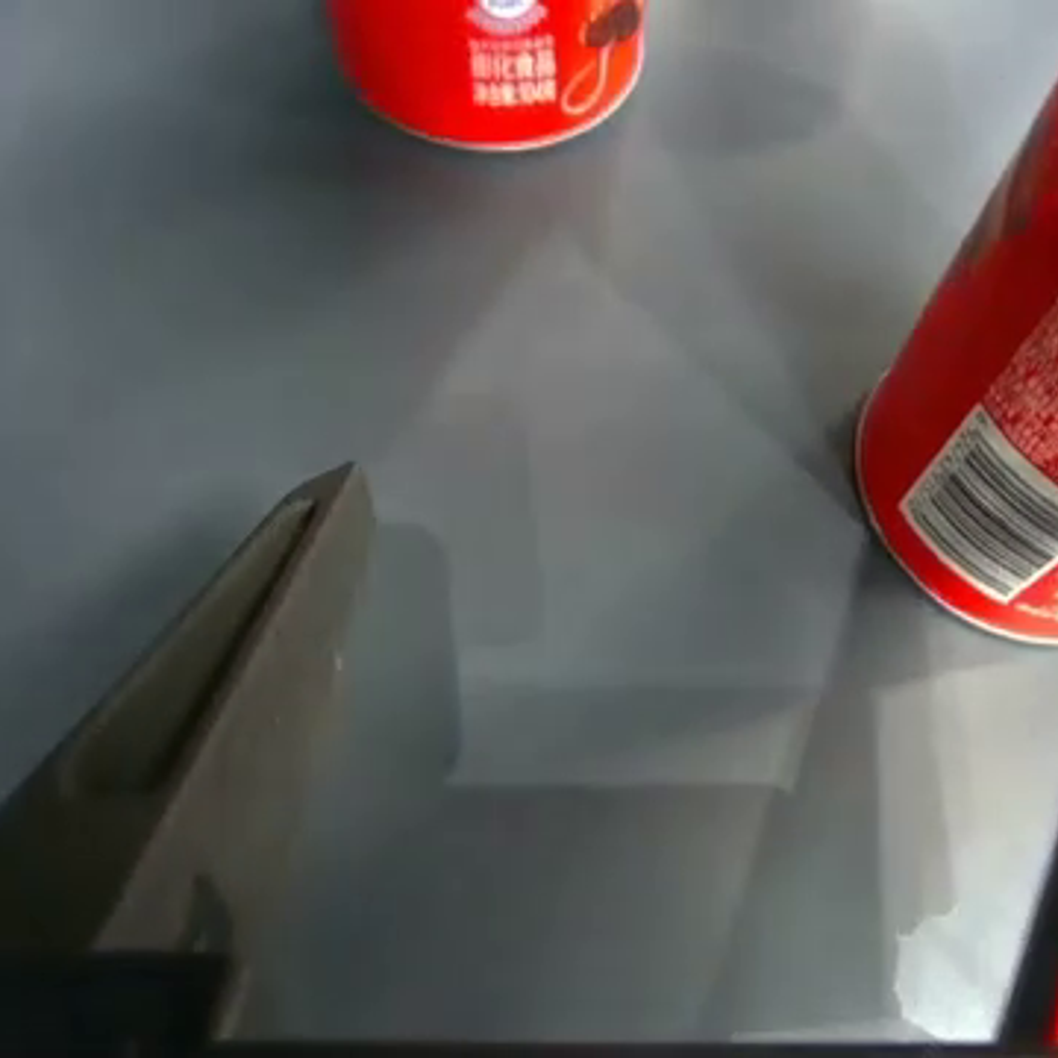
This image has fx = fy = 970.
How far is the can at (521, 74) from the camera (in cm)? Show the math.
True size: about 5.8 cm
Edge pixels: (348, 74), (639, 74)
Apparent size = 639 - 348 = 291 px
Depth = focal length * true size / apparent size = 970 * 5.8 / 291 = 19.3 cm
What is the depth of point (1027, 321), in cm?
12.2
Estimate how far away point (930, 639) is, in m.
0.168
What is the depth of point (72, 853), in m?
0.070
